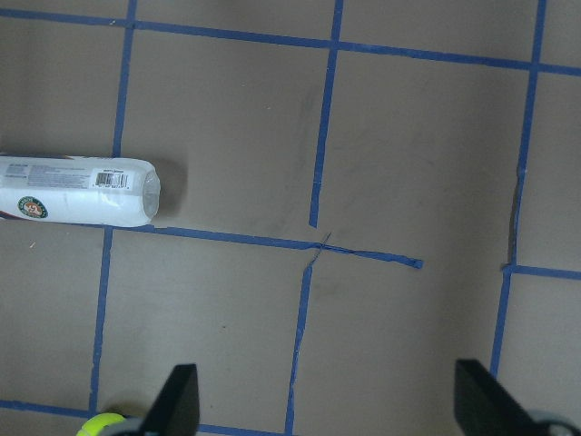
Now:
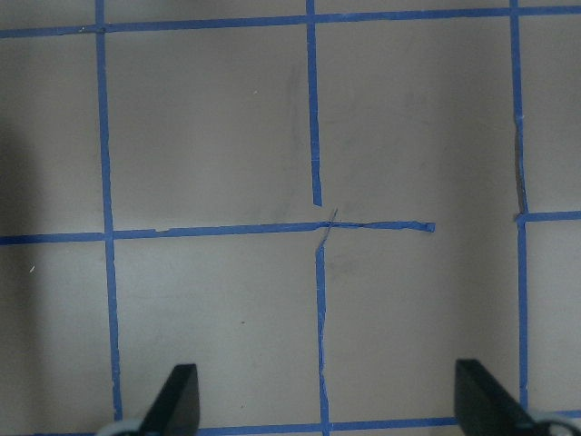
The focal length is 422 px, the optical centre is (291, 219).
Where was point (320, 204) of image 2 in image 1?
[314, 226]
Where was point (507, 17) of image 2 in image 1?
[527, 71]
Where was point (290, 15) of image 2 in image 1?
[314, 39]
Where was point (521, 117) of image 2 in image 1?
[524, 171]
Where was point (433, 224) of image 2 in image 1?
[421, 262]
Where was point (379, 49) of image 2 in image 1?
[396, 84]
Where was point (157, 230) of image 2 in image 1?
[156, 226]
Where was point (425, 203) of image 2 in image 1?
[417, 240]
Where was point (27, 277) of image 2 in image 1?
[27, 253]
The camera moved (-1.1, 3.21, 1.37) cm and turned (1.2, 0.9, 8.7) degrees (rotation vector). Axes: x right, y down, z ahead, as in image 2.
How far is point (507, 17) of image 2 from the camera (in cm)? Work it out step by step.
In image 1: (527, 71)
Lens distortion: small
With the camera's turn undone = (527, 71) rotated by (-1.2, -0.9, -8.7) degrees = (493, 49)
Disparity in y = 49 - 17 = 32 px
Pixels from centre = 49 - 219 = -170 px
Depth = (focal length * move down - pixels from centre * move ahead) / disparity = (422 * 3.21 - (-170) * 1.37) / 32 = (1354.62 - (-232.9)) / 32 = 1587.52 / 32 = 49.6 cm
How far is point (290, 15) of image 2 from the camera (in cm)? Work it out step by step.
In image 1: (314, 39)
Lens distortion: small
With the camera's turn undone = (314, 39) rotated by (-1.2, -0.9, -8.7) degrees = (281, 48)
Disparity in y = 48 - 15 = 33 px
Pixels from centre = 48 - 219 = -171 px
Depth = (focal length * move down - pixels from centre * move ahead) / disparity = (422 * 3.21 - (-171) * 1.37) / 33 = (1354.62 - (-234.27)) / 33 = 1588.89 / 33 = 48.1 cm
